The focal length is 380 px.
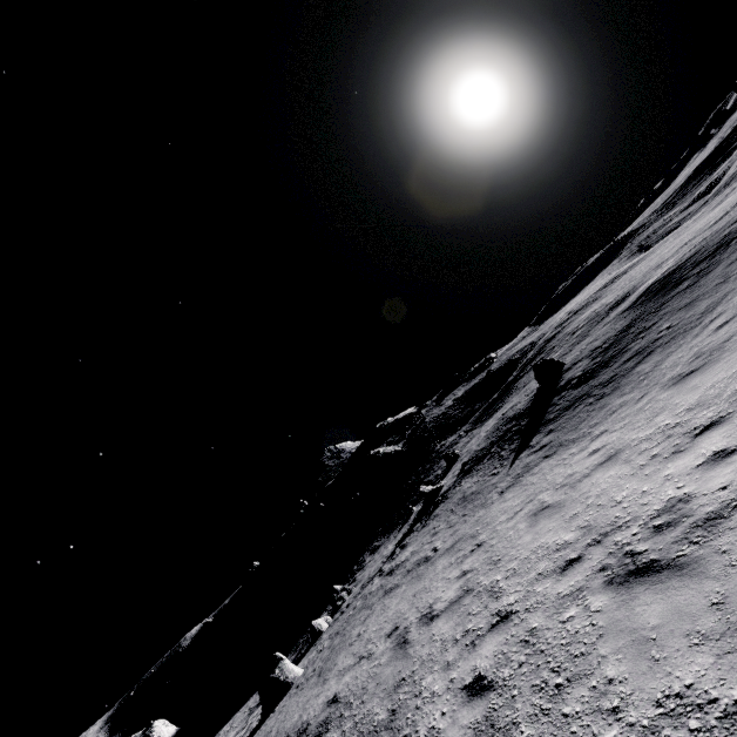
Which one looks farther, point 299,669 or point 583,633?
point 299,669

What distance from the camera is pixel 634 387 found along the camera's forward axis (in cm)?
1020

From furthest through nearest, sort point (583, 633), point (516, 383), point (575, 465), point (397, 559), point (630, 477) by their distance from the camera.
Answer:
point (516, 383) > point (397, 559) > point (575, 465) > point (630, 477) > point (583, 633)

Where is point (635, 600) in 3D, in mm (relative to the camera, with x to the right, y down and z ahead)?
(2617, 2268, 3649)

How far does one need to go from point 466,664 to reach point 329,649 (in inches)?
430

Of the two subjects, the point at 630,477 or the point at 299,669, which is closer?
the point at 630,477

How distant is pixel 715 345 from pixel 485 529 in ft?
22.3

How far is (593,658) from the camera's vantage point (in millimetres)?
3493

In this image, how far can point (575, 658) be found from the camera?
12.1 feet

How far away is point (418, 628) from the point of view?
26.0 feet

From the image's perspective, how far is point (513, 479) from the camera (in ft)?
40.1

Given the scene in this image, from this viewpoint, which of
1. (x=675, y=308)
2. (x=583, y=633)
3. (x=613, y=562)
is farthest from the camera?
(x=675, y=308)

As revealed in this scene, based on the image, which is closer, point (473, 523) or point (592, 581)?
point (592, 581)

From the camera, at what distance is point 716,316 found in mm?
9389

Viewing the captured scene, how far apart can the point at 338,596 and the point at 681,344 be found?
22.9m

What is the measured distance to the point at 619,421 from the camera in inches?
355

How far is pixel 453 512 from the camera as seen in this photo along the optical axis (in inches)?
604

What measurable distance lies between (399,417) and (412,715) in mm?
58613

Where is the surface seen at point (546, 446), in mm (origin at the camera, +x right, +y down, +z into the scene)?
(5883, 2582, 12313)

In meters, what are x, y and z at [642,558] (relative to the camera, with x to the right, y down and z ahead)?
(3.04, 2.10, 4.13)

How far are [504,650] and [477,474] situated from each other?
13.1 m

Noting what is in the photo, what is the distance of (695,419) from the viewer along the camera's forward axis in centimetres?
594

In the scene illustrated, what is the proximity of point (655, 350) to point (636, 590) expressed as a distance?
9911mm
